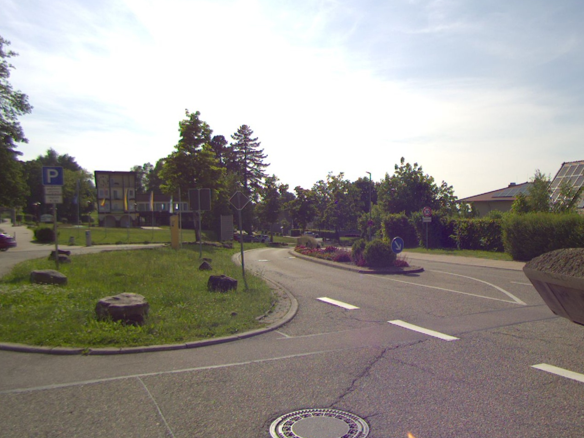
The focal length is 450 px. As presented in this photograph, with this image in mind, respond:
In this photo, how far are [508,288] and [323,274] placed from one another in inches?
236

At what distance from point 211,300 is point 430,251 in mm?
20986

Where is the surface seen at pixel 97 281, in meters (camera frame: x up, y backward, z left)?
(-1.26, -10.10, 4.03)

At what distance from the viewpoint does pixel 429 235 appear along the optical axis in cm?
3362

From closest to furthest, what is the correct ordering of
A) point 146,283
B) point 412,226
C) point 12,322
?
point 12,322 → point 146,283 → point 412,226

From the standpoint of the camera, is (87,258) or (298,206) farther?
(298,206)

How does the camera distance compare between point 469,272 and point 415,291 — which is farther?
point 469,272

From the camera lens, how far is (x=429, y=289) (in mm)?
11215

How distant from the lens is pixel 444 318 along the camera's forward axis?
757 centimetres

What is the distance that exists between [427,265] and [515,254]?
5961 millimetres

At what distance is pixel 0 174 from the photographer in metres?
41.1

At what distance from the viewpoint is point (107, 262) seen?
1436 centimetres

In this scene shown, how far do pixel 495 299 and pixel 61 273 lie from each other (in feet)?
31.2

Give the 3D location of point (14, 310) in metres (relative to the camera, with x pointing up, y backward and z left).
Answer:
(-1.35, -7.46, 4.19)

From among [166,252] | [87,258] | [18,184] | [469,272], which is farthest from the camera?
[18,184]

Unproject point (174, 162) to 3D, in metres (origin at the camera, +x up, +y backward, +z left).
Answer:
(3.99, -35.20, 8.52)

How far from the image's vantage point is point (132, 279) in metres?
11.1

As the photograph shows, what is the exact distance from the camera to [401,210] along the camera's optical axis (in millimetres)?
39715

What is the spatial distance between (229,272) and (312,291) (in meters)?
2.85

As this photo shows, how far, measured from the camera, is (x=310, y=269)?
16.9 m

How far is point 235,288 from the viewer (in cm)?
1045

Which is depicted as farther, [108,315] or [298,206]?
[298,206]

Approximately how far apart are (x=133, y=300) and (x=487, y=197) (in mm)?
68616
